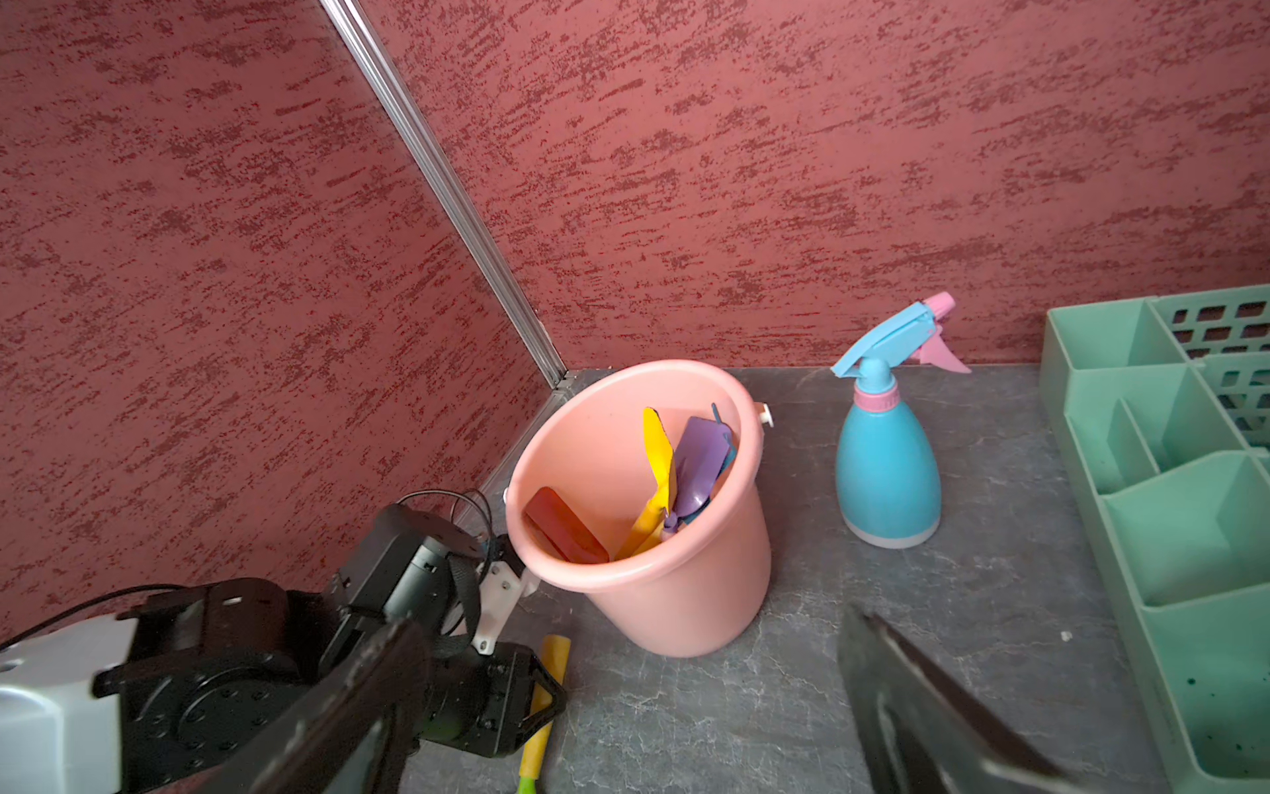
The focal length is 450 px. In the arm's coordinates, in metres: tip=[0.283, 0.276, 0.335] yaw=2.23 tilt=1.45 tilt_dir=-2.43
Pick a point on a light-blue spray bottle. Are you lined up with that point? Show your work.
Light-blue spray bottle: pixel (888, 472)
Going straight down, the gripper lands: below the picture
Offset right in the picture ≈ 0.126 m
Offset up in the picture ≈ 0.211 m
Picture right, in the arm's axes = (cos(yaw), sin(yaw)) = (cos(2.23), sin(2.23)) = (-0.612, 0.790)
Picture up, in the arm's axes = (-sin(yaw), cos(yaw)) = (-0.790, -0.612)
Move = offset right × picture right + offset up × picture up = 0.126 × (-0.612, 0.790) + 0.211 × (-0.790, -0.612) = (-0.244, -0.030) m
Target = tip + move = (0.283, 0.276) + (-0.244, -0.030) = (0.039, 0.246) m
Length of the move = √((-0.244)² + (-0.030)²) = 0.246 m
Lined up (within 0.02 m)? 0.246 ≥ 0.02, so no
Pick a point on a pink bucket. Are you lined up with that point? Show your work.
Pink bucket: pixel (681, 597)
Going straight down, the gripper lands: below the picture
Offset right in the picture ≈ -0.046 m
Offset up in the picture ≈ 0.133 m
Picture right, in the arm's axes = (cos(yaw), sin(yaw)) = (cos(2.23), sin(2.23)) = (-0.612, 0.790)
Picture up, in the arm's axes = (-sin(yaw), cos(yaw)) = (-0.790, -0.612)
Move = offset right × picture right + offset up × picture up = -0.046 × (-0.612, 0.790) + 0.133 × (-0.790, -0.612) = (-0.077, -0.118) m
Target = tip + move = (0.283, 0.276) + (-0.077, -0.118) = (0.206, 0.158) m
Length of the move = √((-0.077)² + (-0.118)²) = 0.141 m
Lined up (within 0.02 m)? 0.141 ≥ 0.02, so no
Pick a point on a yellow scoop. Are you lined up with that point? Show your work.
Yellow scoop: pixel (645, 525)
Going straight down, the gripper lands: below the picture
Offset right in the picture ≈ -0.087 m
Offset up in the picture ≈ 0.240 m
Picture right, in the arm's axes = (cos(yaw), sin(yaw)) = (cos(2.23), sin(2.23)) = (-0.612, 0.790)
Picture up, in the arm's axes = (-sin(yaw), cos(yaw)) = (-0.790, -0.612)
Move = offset right × picture right + offset up × picture up = -0.087 × (-0.612, 0.790) + 0.240 × (-0.790, -0.612) = (-0.136, -0.216) m
Target = tip + move = (0.283, 0.276) + (-0.136, -0.216) = (0.147, 0.060) m
Length of the move = √((-0.136)² + (-0.216)²) = 0.255 m
Lined up (within 0.02 m)? 0.255 ≥ 0.02, so no
